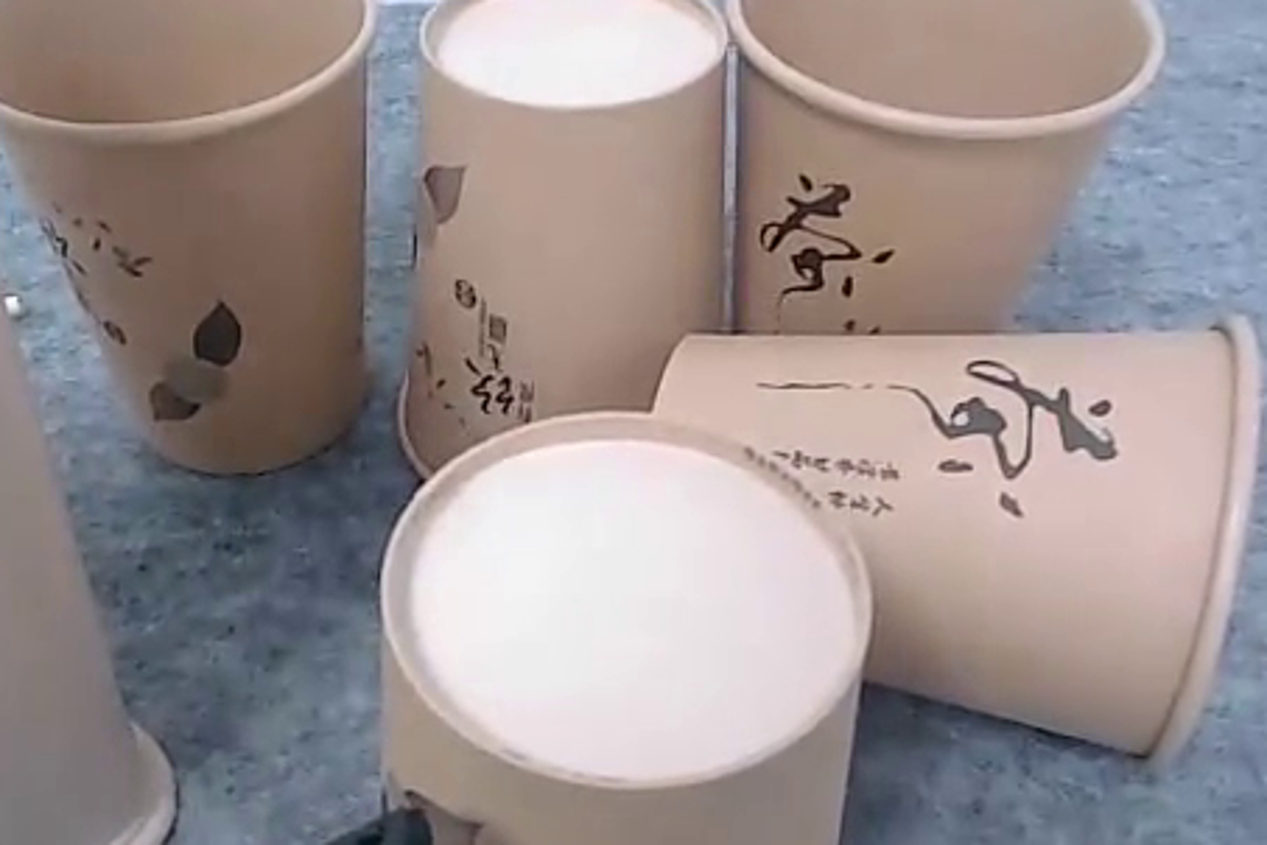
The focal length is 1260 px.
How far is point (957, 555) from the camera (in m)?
0.193
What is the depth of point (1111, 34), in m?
0.231
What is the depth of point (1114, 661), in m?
0.192
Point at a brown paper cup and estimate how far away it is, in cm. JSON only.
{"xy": [172, 82], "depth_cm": 25.4}
